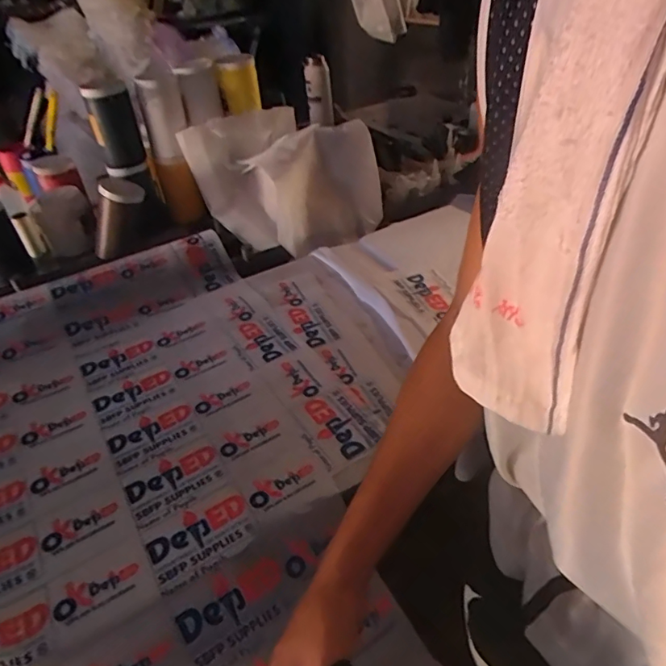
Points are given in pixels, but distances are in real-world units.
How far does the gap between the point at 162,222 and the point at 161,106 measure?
0.282 m

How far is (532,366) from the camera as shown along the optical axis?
318mm

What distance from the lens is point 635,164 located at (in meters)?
0.216

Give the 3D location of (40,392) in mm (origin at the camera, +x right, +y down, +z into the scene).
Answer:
(-487, 99, 849)

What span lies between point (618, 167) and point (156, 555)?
623 mm

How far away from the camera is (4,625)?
1.821ft

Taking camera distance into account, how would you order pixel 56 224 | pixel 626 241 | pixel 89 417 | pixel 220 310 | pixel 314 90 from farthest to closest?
pixel 314 90, pixel 56 224, pixel 220 310, pixel 89 417, pixel 626 241

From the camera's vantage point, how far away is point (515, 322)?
310mm

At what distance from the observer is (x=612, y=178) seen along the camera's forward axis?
22.1cm

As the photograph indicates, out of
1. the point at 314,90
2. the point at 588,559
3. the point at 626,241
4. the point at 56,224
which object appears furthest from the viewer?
the point at 314,90

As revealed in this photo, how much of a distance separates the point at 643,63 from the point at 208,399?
2.397 feet

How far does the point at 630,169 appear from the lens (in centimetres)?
21.7

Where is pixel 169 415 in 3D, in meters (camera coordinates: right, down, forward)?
(-0.255, 0.129, 0.795)

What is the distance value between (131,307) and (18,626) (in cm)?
59.0

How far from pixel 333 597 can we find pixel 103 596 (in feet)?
1.053

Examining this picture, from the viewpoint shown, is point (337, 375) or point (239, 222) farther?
point (239, 222)

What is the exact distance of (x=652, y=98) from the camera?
7.87 inches

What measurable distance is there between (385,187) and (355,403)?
0.728 m

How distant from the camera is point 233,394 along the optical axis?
0.821 m

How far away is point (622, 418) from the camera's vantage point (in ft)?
0.925

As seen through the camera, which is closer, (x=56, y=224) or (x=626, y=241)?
(x=626, y=241)

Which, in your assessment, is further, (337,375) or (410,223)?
(410,223)

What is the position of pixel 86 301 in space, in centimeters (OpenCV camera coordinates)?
(-48.5, -6.3, 100.3)
